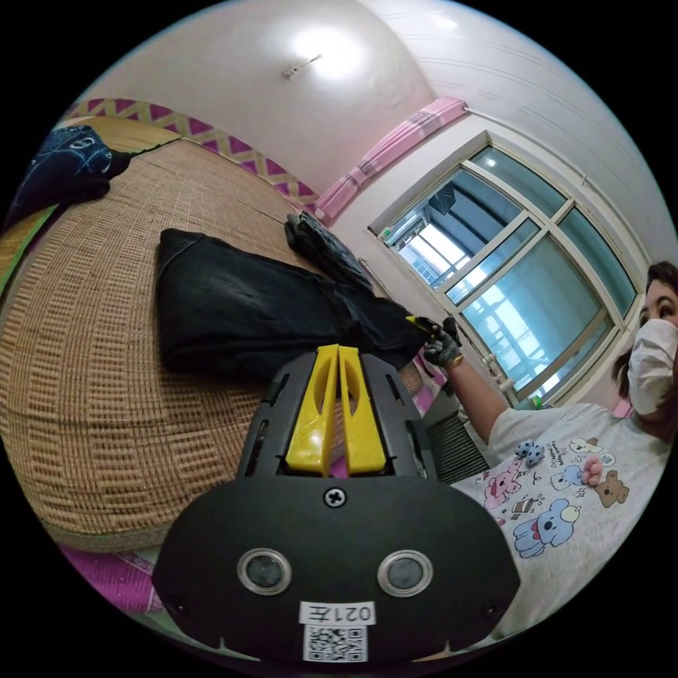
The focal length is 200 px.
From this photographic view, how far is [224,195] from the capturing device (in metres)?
0.468

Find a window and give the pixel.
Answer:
[508, 282]

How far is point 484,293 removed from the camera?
139.5 cm

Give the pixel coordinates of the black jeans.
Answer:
(261, 311)

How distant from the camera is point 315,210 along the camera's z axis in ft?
6.519

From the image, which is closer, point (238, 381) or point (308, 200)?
point (238, 381)

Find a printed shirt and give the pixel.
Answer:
(565, 487)

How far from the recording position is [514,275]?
4.074 feet

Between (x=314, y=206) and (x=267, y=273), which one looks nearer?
(x=267, y=273)

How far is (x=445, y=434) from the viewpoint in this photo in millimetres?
1173

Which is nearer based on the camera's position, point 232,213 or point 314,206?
point 232,213

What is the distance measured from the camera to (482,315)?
1.417 metres

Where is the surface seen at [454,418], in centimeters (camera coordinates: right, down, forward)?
(74.8, 49.3, 117.2)

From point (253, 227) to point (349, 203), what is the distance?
6.043 feet

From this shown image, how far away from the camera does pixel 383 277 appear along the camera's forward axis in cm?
163.4

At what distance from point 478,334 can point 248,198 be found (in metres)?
1.721

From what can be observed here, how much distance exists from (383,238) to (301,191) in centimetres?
109.0

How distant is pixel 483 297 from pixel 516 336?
431 mm

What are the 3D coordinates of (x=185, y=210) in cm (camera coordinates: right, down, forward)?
(-31.2, -26.5, 26.4)

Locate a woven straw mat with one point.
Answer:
(92, 367)

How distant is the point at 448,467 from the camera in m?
1.072
